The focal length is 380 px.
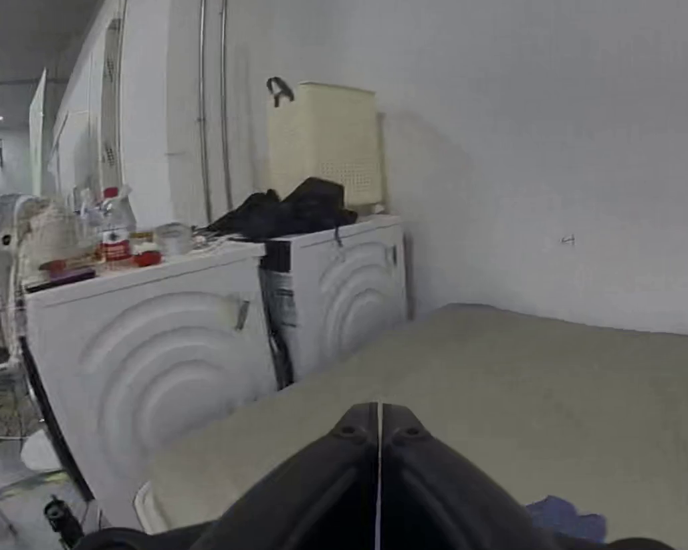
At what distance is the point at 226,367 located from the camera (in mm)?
874

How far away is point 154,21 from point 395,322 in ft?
6.102

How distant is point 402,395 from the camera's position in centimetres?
79.6

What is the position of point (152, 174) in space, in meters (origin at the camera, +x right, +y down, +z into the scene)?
(-0.930, -0.466, 1.643)

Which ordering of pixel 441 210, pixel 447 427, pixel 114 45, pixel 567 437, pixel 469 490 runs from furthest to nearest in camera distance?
pixel 114 45, pixel 441 210, pixel 447 427, pixel 567 437, pixel 469 490

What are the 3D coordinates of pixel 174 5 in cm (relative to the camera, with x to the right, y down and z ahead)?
(-84.5, -124.7, 138.9)

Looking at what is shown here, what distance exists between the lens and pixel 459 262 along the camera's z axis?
1393 millimetres

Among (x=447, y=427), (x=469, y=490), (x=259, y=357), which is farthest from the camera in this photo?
(x=259, y=357)

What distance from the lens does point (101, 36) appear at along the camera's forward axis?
2041mm

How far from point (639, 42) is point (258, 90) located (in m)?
1.725

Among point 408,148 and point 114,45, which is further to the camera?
point 114,45

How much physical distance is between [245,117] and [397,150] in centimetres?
83.5

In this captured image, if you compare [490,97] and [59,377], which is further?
[490,97]

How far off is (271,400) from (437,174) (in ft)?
3.296

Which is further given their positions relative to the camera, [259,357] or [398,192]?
[398,192]

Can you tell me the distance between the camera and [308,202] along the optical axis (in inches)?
44.48

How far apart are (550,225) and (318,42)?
4.418 feet

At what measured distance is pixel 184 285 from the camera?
2.583 feet

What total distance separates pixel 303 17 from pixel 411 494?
2.055 m

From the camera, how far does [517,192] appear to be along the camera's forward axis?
1179mm

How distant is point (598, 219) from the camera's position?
1.011 m

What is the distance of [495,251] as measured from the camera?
1.286 m

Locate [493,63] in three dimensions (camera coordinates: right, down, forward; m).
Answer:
(0.512, -0.744, 1.121)
